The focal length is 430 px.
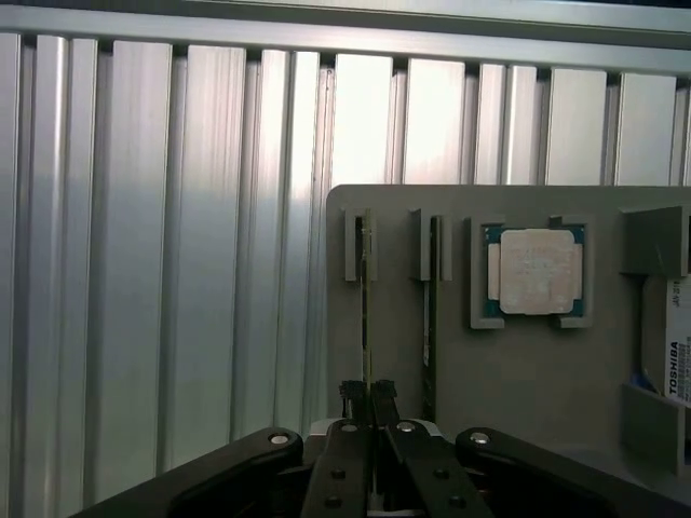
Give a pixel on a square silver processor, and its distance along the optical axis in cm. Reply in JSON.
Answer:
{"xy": [537, 271], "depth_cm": 21.4}

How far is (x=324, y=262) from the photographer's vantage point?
0.23 metres

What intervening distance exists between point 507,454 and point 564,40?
0.24 metres

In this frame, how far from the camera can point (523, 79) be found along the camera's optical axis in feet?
0.77

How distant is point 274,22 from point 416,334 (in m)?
0.19

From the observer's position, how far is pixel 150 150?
0.23m

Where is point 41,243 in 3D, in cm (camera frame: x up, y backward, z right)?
(1.1, -22.9, -16.5)

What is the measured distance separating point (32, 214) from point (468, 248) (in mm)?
234

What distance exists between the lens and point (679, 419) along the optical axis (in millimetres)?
195

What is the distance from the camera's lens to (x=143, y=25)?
0.23 meters

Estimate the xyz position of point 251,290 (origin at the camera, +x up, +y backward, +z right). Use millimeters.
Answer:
(-14, -232, -51)

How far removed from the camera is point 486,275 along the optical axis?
0.709 feet

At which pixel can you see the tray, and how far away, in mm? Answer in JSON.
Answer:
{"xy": [507, 378], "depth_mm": 227}

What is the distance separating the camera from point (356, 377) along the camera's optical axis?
0.734 feet

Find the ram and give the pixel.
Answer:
(366, 308)

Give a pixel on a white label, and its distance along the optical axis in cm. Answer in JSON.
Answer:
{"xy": [675, 350], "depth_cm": 20.1}

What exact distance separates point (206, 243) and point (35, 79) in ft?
0.42

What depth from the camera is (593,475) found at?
0.279ft
